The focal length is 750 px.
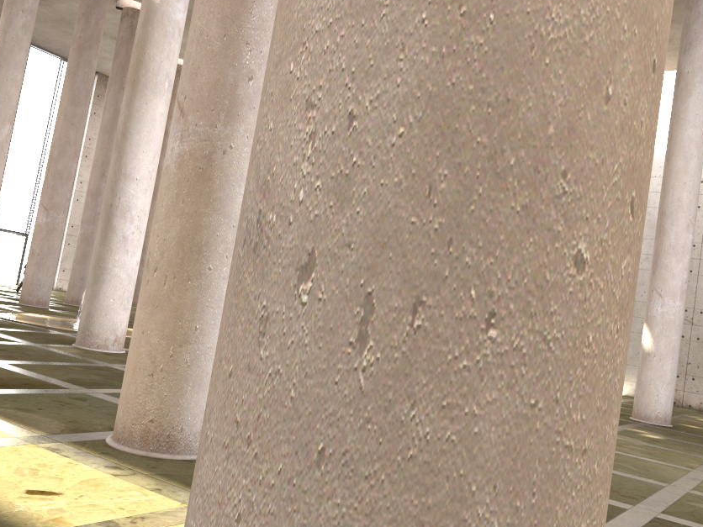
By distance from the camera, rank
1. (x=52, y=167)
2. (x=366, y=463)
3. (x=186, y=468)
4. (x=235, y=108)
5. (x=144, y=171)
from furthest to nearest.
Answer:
1. (x=52, y=167)
2. (x=144, y=171)
3. (x=235, y=108)
4. (x=186, y=468)
5. (x=366, y=463)

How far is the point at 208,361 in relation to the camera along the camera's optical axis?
6.06 m

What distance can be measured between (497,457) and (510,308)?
23 centimetres

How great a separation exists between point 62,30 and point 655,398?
1016 inches

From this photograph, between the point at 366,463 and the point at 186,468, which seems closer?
the point at 366,463

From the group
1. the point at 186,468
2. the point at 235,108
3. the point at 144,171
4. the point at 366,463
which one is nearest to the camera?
the point at 366,463

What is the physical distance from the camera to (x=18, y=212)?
32.9 meters

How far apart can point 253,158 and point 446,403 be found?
0.60 m

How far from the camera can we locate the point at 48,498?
14.4 feet

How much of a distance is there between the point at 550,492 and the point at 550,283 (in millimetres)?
327

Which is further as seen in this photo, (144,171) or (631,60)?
(144,171)

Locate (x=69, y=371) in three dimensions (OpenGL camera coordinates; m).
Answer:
(-3.62, -1.39, -9.60)

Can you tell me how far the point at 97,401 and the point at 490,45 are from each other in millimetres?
7483

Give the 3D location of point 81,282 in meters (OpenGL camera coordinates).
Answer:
(-8.94, -0.64, -24.69)

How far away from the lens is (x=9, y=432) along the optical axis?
19.2ft

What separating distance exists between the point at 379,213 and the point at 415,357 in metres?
0.23

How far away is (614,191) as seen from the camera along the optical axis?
1.24 metres

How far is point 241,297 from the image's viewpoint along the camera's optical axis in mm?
1326

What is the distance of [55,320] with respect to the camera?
57.0ft

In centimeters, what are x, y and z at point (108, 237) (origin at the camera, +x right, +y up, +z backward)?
(-411, 44, -1263)

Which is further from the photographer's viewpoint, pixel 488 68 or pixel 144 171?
pixel 144 171

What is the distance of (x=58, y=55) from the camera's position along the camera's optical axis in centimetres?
3346

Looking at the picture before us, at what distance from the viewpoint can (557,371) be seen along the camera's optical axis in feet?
3.86
